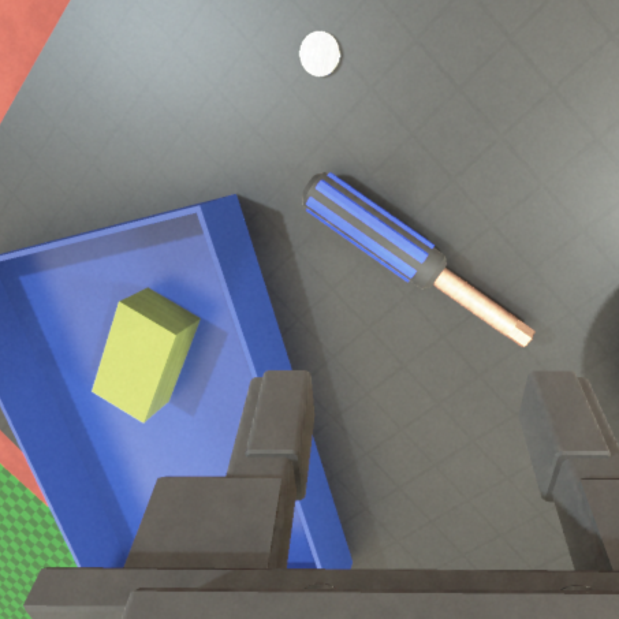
TCP to the block at (144, 353) along tool axis (centimeters) ... 13
gripper advance to level with the tray at (60, 346) (centimeters) ... 17
measured fingertip distance to the spot at pixel (119, 112) (centimeters) ... 24
left or right from the gripper to the coin at (320, 53) ... left
